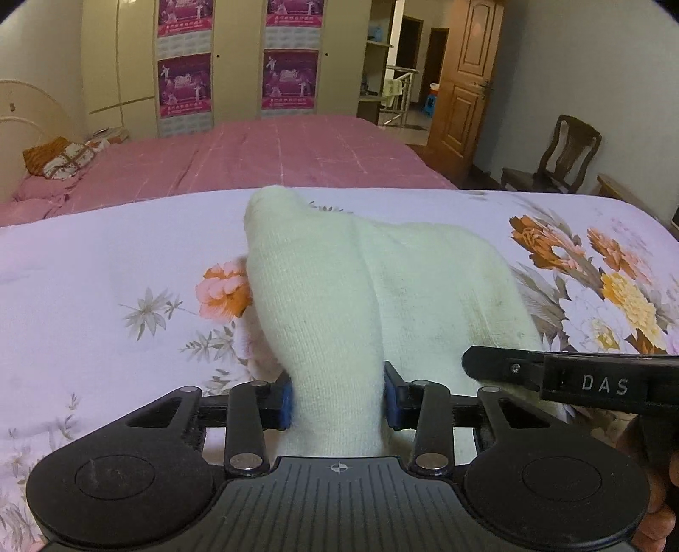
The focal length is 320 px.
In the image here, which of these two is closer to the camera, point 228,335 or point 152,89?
point 228,335

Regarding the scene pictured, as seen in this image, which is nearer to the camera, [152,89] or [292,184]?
[292,184]

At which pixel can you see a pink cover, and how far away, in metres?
(296, 152), 1.179 metres

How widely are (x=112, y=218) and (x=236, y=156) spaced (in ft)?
3.097

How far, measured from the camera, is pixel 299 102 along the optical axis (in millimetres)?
2006

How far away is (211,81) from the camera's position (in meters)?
1.691

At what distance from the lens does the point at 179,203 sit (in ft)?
1.054

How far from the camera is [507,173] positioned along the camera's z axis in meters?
1.959

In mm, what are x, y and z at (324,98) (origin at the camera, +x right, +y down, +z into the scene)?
(-103, -1455, 2032)

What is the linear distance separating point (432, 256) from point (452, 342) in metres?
0.068

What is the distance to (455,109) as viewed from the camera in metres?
2.565

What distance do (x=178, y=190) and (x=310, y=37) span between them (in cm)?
163.0

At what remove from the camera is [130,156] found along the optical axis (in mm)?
1260

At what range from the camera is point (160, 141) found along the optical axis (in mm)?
1424

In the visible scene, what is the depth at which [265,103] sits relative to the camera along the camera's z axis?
1.939 m

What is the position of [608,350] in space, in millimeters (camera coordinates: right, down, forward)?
(279, 57, 235)

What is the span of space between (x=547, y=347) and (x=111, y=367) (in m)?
0.351

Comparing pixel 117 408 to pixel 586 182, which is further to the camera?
pixel 586 182
